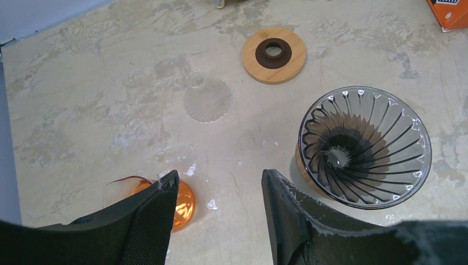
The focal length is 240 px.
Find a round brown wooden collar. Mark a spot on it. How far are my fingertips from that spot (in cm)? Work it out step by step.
Where the fingertips would meet: at (225, 175), depth ≈ 14.8 cm
Round brown wooden collar: at (275, 69), depth ≈ 44.1 cm
Ahead = object depth - fingertip depth = 44.1 - 14.8 = 29.3 cm
Right of the fingertips ≈ 7.9 cm
Down from the fingertips ≈ -14.7 cm
Total distance = sqrt(ahead^2 + right^2 + down^2) = sqrt(29.3^2 + 7.9^2 + (-14.7)^2) = 33.7 cm
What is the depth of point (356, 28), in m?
0.458
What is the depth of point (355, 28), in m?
0.458
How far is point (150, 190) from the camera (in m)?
0.107
